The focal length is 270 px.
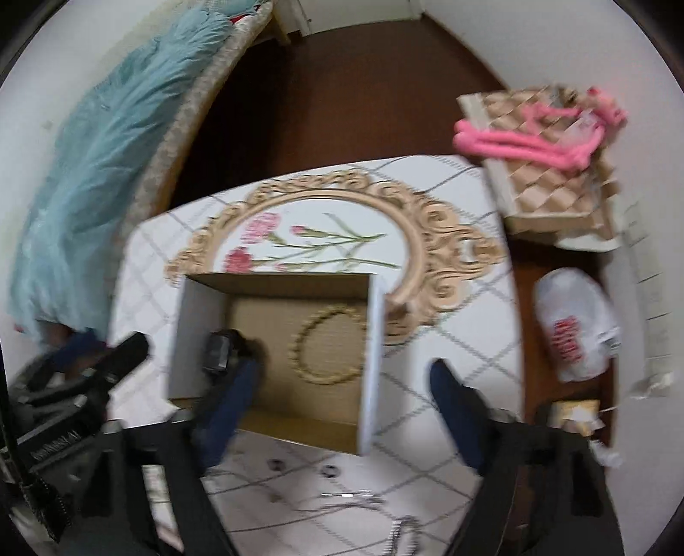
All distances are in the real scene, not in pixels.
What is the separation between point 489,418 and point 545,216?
555 mm

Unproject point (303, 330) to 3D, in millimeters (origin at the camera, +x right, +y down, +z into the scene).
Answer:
(-35, 48, 238)

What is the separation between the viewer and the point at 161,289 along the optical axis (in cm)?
30.9

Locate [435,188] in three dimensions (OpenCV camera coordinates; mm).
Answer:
(98, -95, 257)

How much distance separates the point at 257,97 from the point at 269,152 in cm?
55.8

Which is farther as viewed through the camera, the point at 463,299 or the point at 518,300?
the point at 518,300

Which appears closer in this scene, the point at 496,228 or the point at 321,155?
the point at 496,228

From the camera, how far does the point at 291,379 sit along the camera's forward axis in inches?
9.06

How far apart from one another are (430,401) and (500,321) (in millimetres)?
94

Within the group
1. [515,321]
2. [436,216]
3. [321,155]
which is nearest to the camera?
[515,321]

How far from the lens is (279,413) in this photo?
0.727 feet

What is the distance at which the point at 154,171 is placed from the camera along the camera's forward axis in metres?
0.450

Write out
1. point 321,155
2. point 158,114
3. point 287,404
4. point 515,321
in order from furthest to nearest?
point 321,155
point 158,114
point 287,404
point 515,321

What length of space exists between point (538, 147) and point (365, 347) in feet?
2.126

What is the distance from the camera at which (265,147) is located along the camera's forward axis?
996mm

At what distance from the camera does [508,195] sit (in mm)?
475

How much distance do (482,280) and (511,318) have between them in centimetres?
4.5

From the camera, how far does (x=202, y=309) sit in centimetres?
23.3

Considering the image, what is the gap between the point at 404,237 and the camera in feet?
0.816

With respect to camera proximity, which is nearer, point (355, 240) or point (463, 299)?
point (463, 299)

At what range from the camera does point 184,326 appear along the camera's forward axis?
20.9 centimetres

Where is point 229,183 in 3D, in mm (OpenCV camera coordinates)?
(-460, -394, 979)

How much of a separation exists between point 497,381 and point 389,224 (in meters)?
0.180
